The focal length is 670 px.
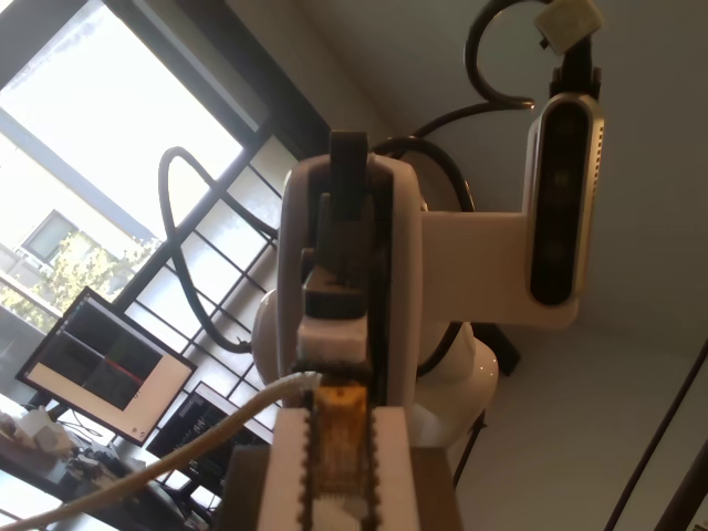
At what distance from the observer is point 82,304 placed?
2.135 m

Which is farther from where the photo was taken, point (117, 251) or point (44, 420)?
point (117, 251)

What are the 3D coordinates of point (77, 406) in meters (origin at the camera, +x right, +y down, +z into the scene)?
(-0.863, 0.423, 2.116)

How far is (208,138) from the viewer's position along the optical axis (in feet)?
10.936

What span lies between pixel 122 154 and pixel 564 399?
258.5 cm

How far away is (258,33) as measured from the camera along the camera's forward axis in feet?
10.122

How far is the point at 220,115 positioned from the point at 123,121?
0.468m

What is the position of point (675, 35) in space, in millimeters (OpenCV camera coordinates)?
(963, -706, 2046)

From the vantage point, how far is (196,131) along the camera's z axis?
329.2 centimetres

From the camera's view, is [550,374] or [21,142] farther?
[550,374]

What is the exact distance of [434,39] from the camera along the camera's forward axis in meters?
2.721

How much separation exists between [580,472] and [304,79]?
2.339 metres

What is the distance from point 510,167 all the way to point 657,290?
90.6cm

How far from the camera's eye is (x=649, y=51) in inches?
84.63

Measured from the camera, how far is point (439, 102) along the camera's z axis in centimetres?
304.5

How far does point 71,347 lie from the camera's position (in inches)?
83.21

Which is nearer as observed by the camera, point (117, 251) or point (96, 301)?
point (96, 301)
